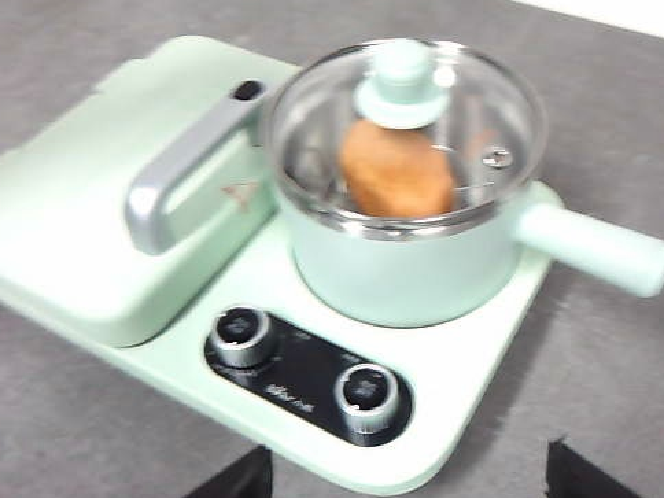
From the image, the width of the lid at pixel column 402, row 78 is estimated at 10.4 centimeters.
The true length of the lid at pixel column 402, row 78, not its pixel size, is 15.6 centimeters.
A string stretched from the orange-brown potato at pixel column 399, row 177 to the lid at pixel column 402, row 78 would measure 5.1 centimeters.
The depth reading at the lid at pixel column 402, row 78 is 31.4 centimeters.
